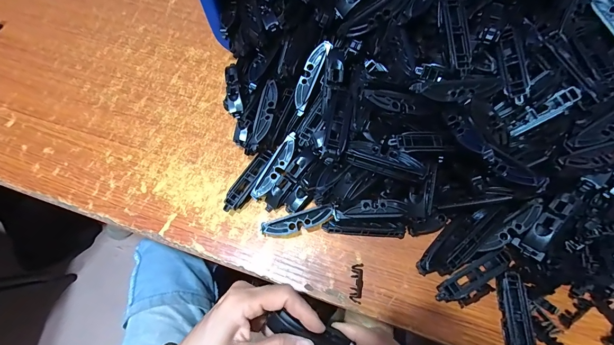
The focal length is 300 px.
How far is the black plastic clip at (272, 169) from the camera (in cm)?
32.1
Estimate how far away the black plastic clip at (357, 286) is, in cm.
29.3
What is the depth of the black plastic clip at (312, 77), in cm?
32.2
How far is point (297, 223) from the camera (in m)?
0.30
